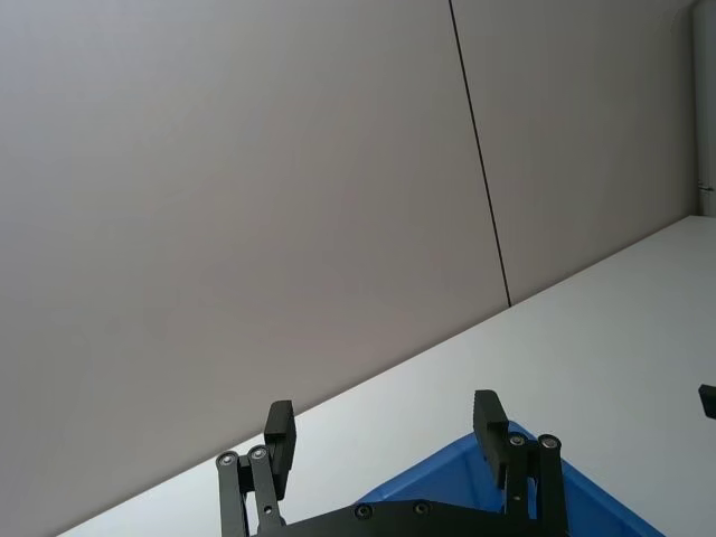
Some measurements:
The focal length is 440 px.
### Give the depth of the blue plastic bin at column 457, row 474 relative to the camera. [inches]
13.7 in

